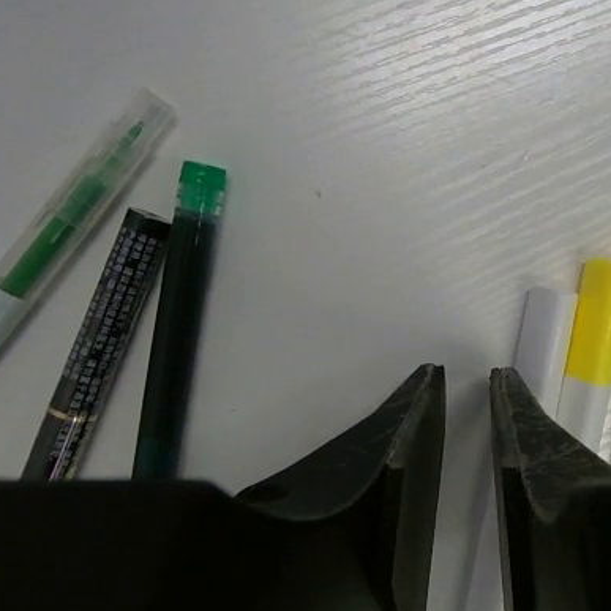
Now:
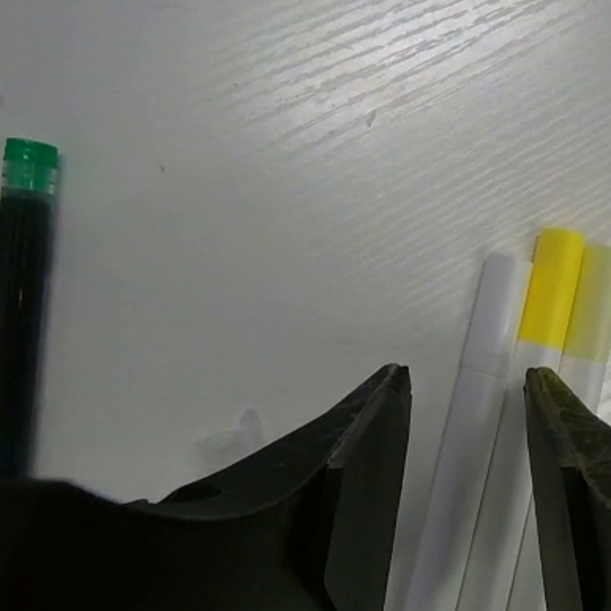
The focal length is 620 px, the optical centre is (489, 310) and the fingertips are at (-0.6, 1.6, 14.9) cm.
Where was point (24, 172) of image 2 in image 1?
[196, 195]
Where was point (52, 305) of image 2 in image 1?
[209, 318]
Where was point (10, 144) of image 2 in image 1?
[186, 167]
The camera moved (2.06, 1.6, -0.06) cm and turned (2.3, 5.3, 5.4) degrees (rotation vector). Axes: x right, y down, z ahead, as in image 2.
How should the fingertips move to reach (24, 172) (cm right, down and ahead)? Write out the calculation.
In image 1: (196, 195)
Lens distortion: small
Corrected for the turn = (196, 195) rotated by (-2.3, -5.3, -5.4) degrees = (116, 247)
Shift in x = 116 - 24 = 92 px
Pixels from centre = 116 - 489 = -373 px
Depth = (focal length · move right - pixels from centre · move ahead) / shift = (620 · 2.06 - (-373) · (-0.06)) / 92 = (1277.2 - 22.38) / 92 = 1254.82 / 92 = 13.6 cm
Right of the camera = (x - centre x) · depth / focal length = (24 - 489) · 13.6 / 620 = -10.2 cm
Down from the camera = (y - centre y) · depth / focal length = (172 - 310) · 13.6 / 620 = -3.0 cm
From the fingertips = (right, down, depth) - fingertips = (-10.2, -3.0, 13.6) - (-0.6, 1.6, 14.9) = (-9.6, -4.6, -1.3) cm
Between the fingers? no
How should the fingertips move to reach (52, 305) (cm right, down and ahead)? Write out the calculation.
In image 1: (209, 318)
Lens distortion: small
Corrected for the turn = (209, 318) rotated by (-2.3, -5.3, -5.4) degrees = (139, 374)
Shift in x = 139 - 52 = 87 px
Pixels from centre = 139 - 489 = -350 px
Depth = (focal length · move right - pixels from centre · move ahead) / shift = (620 · 2.06 - (-350) · (-0.06)) / 87 = (1277.2 - 21) / 87 = 1256.2 / 87 = 14.4 cm
Right of the camera = (x - centre x) · depth / focal length = (52 - 489) · 14.4 / 620 = -10.1 cm
Down from the camera = (y - centre y) · depth / focal length = (305 - 310) · 14.4 / 620 = -0.1 cm
From the fingertips = (right, down, depth) - fingertips = (-10.1, -0.1, 14.4) - (-0.6, 1.6, 14.9) = (-9.5, -1.7, -0.5) cm
Between the fingers? no
